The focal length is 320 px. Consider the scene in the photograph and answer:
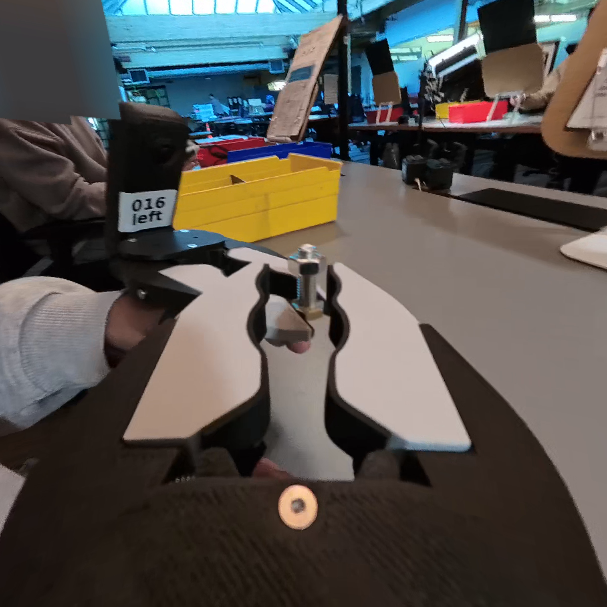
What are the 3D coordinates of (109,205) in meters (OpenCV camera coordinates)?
(-0.131, -0.067, 0.213)

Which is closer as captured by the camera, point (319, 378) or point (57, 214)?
point (319, 378)

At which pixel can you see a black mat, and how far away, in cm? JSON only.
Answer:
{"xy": [539, 207], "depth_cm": 55.5}

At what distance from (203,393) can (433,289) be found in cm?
34.0

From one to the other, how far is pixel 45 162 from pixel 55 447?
3.271ft

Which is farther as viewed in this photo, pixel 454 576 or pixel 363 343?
pixel 363 343

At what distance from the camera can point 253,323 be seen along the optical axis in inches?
3.83

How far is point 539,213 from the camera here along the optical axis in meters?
0.53

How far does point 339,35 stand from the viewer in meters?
1.40

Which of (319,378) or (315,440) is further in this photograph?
(319,378)

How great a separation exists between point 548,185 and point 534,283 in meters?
2.34

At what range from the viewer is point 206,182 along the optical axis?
63.6cm

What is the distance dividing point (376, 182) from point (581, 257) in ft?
1.76

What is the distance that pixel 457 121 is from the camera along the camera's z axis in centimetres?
209.5

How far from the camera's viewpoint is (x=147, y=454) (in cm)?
6.3

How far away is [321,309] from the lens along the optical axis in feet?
0.54

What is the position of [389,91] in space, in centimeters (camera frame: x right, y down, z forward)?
(69.7, -172.6, 251.5)

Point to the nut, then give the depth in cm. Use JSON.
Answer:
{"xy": [306, 265], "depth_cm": 14.9}

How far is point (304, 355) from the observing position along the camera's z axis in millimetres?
295
